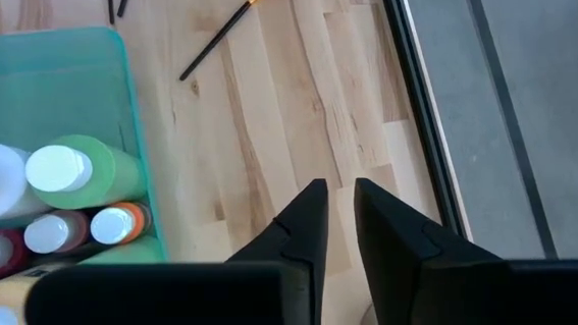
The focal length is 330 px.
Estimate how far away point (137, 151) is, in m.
0.35
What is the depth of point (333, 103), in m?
0.43
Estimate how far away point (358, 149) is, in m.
0.43
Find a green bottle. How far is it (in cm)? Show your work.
Position in the image: (84, 175)
Opposite edges: (79, 136), (89, 207)
Apparent size = sqrt((89 - 79)^2 + (207 - 136)^2) = 72 px
True size ≈ 4.8 cm
Distance = focal length * true size / apparent size = 330 * 4.8 / 72 = 22.0 cm
